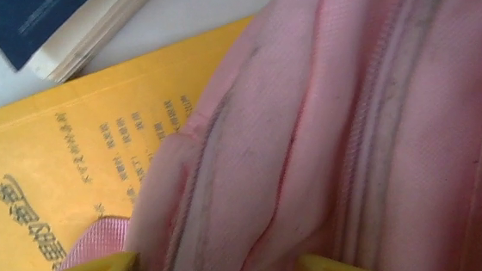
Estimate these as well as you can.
If the camera were rotated 180 degrees about its viewing axis, would the book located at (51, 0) appear to the left of the gripper?
[a] no
[b] yes
-> [a]
For someone standing behind the camera and looking the same way, is the book to their left or right?
[a] left
[b] right
-> [a]
